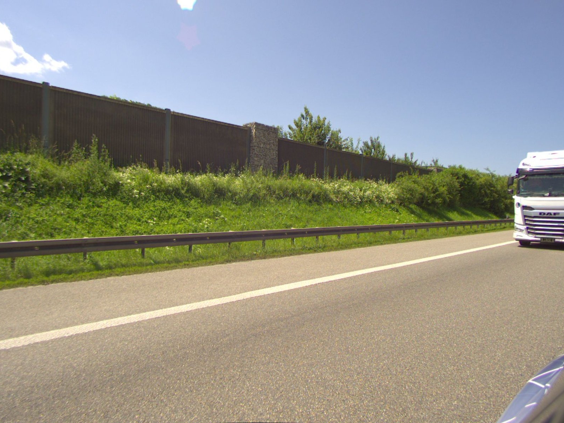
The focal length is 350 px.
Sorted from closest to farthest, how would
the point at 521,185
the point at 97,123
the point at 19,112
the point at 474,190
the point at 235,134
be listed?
the point at 19,112
the point at 97,123
the point at 521,185
the point at 235,134
the point at 474,190

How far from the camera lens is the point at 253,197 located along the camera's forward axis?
54.6 ft

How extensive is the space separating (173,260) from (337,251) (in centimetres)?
553

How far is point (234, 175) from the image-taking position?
17.5m

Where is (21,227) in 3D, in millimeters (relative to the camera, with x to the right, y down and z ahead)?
(-7177, 432, 9204)

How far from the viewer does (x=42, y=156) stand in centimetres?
1129

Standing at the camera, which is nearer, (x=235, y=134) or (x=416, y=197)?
(x=235, y=134)

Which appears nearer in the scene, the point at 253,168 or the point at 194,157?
the point at 194,157

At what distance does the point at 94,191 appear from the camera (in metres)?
11.5

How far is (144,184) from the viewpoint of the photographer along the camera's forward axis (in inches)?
507

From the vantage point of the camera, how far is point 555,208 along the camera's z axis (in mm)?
14088

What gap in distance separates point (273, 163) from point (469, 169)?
2434 centimetres

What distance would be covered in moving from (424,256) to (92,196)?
425 inches

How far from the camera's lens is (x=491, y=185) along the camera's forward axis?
38.7 metres

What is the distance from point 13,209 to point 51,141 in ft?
13.7

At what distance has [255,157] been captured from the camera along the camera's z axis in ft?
64.4

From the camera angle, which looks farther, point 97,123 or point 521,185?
point 521,185

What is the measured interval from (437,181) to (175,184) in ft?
72.4

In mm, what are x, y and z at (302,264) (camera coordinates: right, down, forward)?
(523, 1307, 9096)

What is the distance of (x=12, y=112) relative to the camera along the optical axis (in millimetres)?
11747

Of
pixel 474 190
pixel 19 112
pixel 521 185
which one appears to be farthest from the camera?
pixel 474 190

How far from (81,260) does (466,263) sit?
382 inches

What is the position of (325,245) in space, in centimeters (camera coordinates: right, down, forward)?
(152, 115, 1252)
